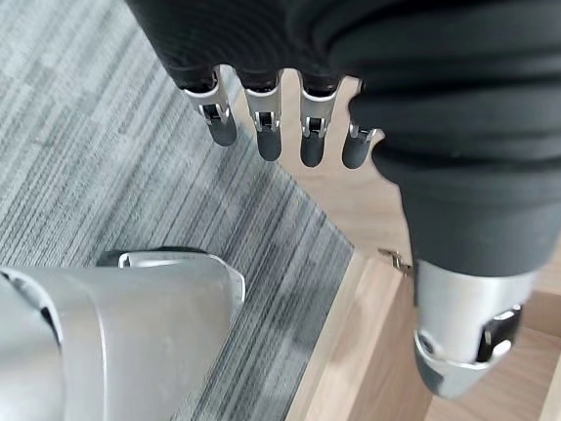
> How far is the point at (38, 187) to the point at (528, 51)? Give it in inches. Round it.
Roughly 24 in in a straight line.
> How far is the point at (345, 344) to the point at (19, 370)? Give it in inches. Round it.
Roughly 25 in in a straight line.
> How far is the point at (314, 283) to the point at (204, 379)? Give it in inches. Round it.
Roughly 12 in in a straight line.
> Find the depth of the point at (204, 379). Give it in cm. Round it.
The depth is 58 cm.
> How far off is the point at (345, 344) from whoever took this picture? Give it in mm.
Somewhere near 634 mm.
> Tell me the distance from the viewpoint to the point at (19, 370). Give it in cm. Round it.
It's about 9 cm away.
